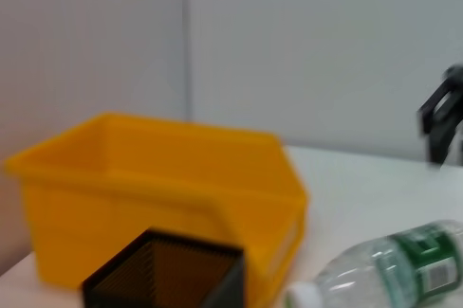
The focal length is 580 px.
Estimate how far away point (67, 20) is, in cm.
58.4
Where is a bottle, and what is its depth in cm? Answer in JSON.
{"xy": [395, 273], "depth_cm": 45.4}
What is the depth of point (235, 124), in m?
0.878
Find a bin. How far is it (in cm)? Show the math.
Pixel: (83, 209)
Endpoints: (22, 191), (304, 228)
Size in pixels = √((304 − 22)² + (228 − 191)²) = 284 px
Real size ≈ 24.2 cm
Distance from the camera = focal length × real size / size in pixels = 580 × 24.2 / 284 = 49.4 cm
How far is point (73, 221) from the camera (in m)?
0.459
